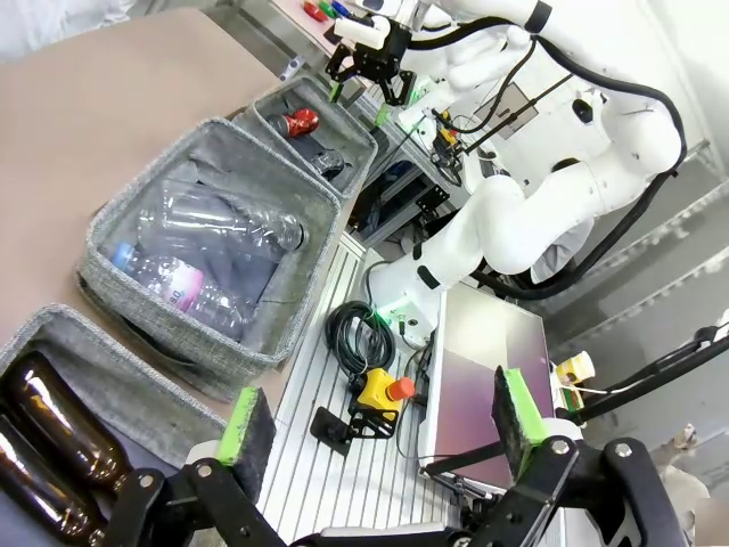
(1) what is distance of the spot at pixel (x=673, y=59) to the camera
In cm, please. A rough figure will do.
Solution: 209 centimetres or so.
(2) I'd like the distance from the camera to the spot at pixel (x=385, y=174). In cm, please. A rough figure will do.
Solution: 227 centimetres or so.
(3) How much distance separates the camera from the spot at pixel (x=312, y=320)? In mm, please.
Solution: The camera is 788 millimetres from the spot at pixel (x=312, y=320).
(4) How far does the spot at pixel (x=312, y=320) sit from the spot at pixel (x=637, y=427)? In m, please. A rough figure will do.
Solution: ~2.60 metres
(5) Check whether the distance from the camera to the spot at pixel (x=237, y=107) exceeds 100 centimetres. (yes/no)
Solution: no
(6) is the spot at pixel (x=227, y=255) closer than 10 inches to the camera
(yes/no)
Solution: no
